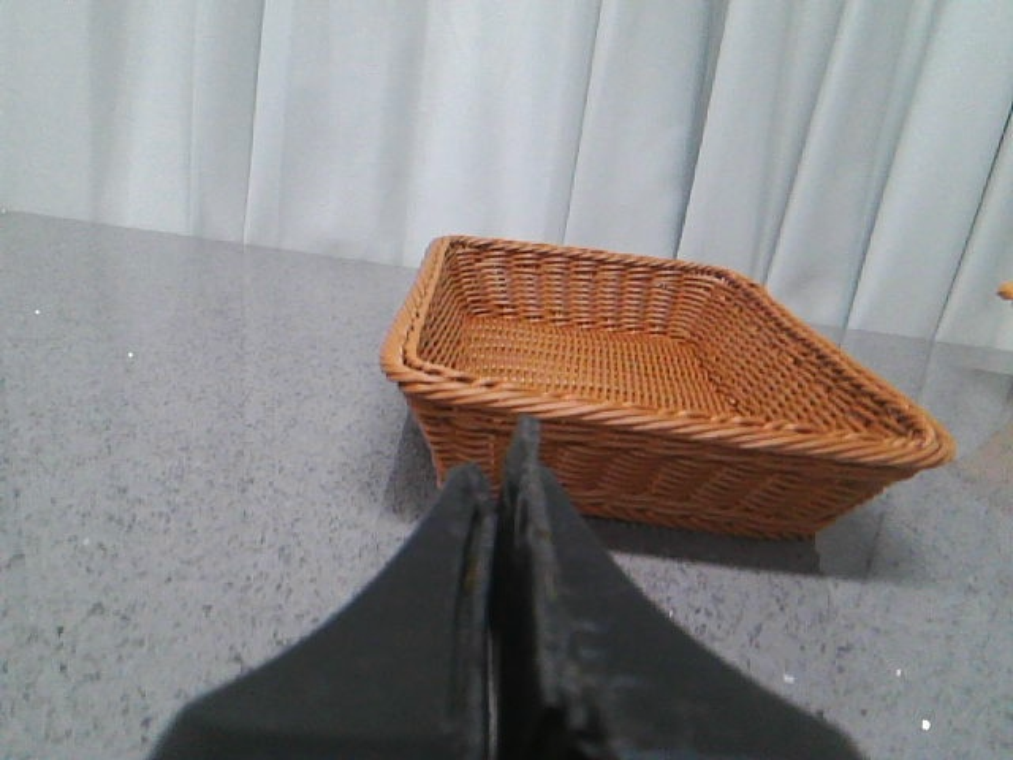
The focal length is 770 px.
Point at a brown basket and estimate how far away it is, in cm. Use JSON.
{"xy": [624, 387], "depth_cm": 49.3}
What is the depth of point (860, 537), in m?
0.37
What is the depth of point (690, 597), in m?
0.30
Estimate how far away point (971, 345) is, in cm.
81.5
